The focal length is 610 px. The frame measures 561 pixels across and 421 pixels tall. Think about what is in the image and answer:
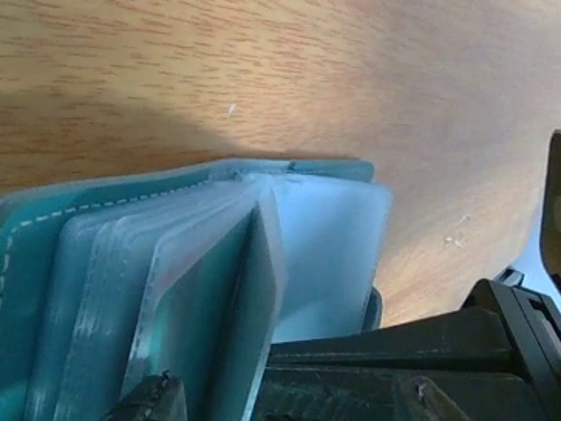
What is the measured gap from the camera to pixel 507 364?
0.161m

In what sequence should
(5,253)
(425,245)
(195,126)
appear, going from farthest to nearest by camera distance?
(425,245) → (195,126) → (5,253)

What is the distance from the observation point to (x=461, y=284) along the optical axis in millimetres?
438

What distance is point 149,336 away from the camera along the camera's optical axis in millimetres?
93

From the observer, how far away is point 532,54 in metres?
0.383

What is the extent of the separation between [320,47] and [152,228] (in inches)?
3.30

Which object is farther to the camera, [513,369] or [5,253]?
[513,369]

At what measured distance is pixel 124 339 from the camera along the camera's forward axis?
9.3 cm

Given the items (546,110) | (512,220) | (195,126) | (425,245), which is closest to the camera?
(195,126)

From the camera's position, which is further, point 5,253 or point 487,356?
point 487,356

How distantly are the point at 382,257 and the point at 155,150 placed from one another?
0.163m

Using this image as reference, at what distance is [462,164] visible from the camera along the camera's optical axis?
0.328m

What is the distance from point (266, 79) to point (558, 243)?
0.087 meters

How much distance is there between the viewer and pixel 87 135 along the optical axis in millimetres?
104

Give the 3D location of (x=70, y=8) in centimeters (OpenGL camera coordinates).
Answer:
(-3.2, 3.1, -9.2)

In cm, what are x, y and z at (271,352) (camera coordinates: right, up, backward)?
(-0.2, -3.7, -16.0)

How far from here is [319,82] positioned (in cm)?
16.5

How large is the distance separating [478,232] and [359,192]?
0.920 ft

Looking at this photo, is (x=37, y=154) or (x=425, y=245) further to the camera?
(x=425, y=245)

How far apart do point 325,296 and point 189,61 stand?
8.7 cm

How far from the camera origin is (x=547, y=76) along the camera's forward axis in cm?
45.7

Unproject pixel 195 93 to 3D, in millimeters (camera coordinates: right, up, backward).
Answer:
(-17, 24, -123)

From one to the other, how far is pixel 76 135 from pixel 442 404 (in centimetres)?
7.1
